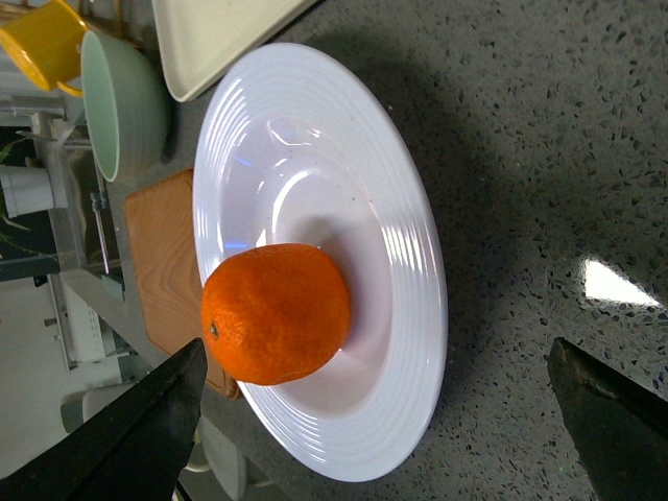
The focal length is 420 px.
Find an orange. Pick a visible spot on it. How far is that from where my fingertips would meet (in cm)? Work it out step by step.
Where the fingertips would meet: at (367, 348), depth ~ 10.0 cm
Orange: at (275, 300), depth ~ 18.5 cm
Ahead = object depth - fingertip depth = 18.5 - 10.0 = 8.5 cm
Right of the fingertips ~ -3.4 cm
Down from the fingertips ~ -0.3 cm
Total distance = sqrt(ahead**2 + right**2 + down**2) = sqrt(8.5**2 + (-3.4)**2 + (-0.3)**2) = 9.2 cm
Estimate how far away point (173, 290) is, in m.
0.448
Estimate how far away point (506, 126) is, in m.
0.145
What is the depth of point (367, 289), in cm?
21.1
